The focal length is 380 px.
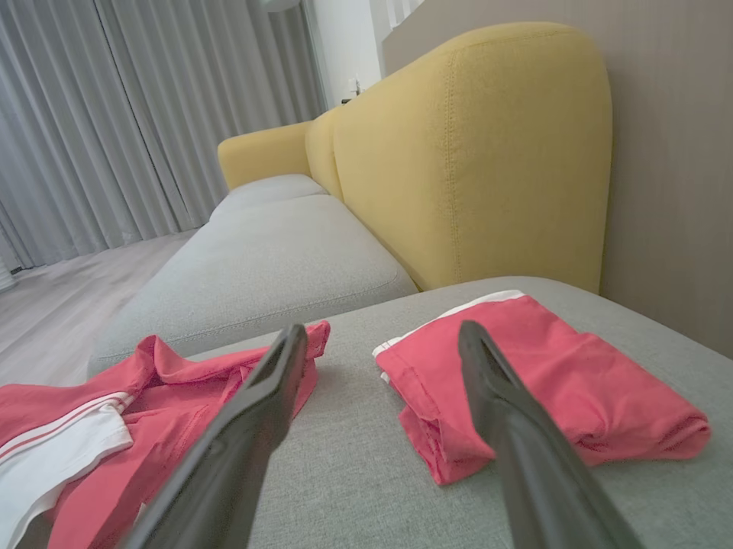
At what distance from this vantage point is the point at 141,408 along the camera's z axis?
0.31 m

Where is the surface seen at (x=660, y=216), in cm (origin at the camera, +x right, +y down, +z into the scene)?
(45.2, -8.9, 56.5)

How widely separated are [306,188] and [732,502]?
1871 mm

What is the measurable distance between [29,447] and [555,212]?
68.6 centimetres

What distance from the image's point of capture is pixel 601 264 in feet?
2.23

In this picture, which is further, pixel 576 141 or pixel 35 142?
pixel 35 142

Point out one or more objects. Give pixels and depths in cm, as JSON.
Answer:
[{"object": "yellow backrest", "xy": [469, 152], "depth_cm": 55.5}, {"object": "floor", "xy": [18, 327], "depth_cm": 185.8}]

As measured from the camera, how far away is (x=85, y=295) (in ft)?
7.07

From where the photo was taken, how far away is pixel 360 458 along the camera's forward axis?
0.767ft

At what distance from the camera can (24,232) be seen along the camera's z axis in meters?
3.24

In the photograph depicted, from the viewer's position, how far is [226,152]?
8.986ft

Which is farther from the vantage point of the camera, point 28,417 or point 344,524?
point 28,417

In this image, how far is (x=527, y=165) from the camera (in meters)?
0.57

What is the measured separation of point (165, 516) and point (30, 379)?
5.676ft

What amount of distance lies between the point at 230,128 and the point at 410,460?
143.82 inches

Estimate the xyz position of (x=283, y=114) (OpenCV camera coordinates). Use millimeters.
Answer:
(-726, -1403, 3448)

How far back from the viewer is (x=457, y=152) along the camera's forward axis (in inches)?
22.02

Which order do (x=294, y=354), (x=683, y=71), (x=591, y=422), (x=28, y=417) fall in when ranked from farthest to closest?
(x=683, y=71) → (x=28, y=417) → (x=591, y=422) → (x=294, y=354)
